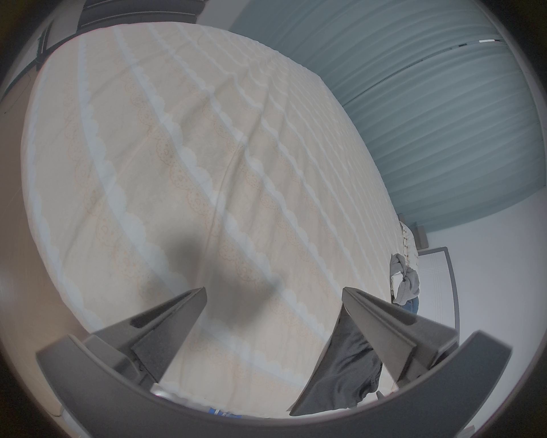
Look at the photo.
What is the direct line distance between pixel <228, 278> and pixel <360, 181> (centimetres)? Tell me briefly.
A straight line from pixel <228, 278> to pixel <360, 181> would be 52.9cm long.
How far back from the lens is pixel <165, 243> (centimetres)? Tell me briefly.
Relative to the camera, pixel <165, 243> sits at a depth of 9.9cm.
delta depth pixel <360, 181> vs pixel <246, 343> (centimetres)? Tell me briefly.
Pixel <360, 181> sits deeper in the scene than pixel <246, 343>, by 35.9cm.
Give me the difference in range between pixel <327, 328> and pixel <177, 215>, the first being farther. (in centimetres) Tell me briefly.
The distance from the camera to pixel <327, 328> exceeds that to pixel <177, 215> by 7.7cm.
